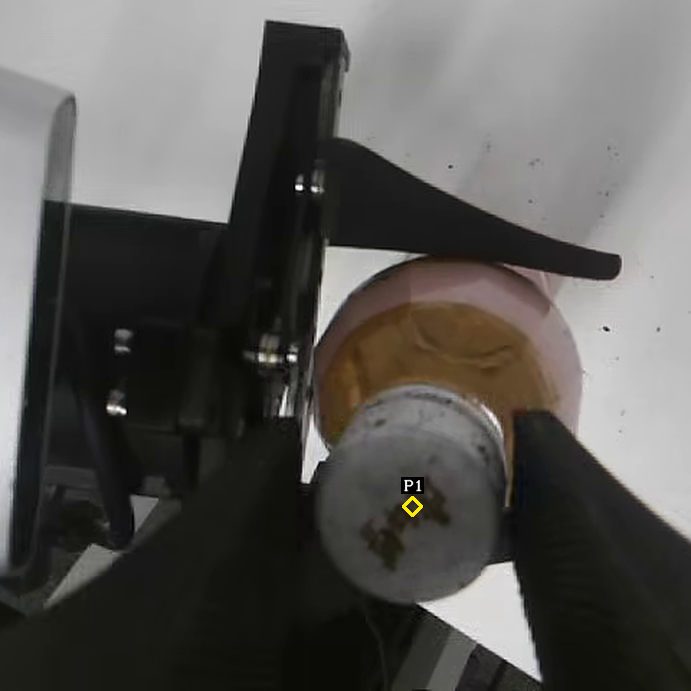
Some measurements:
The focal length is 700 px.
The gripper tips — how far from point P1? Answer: 1.5 cm
